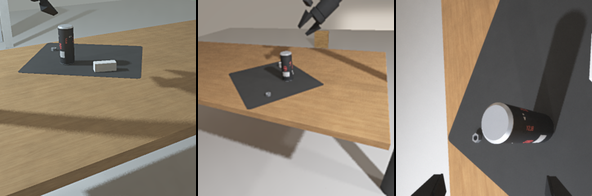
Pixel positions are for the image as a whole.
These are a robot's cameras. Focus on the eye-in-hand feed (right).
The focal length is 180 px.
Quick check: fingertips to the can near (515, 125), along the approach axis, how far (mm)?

107

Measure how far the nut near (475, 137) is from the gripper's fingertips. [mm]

320

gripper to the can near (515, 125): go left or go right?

right

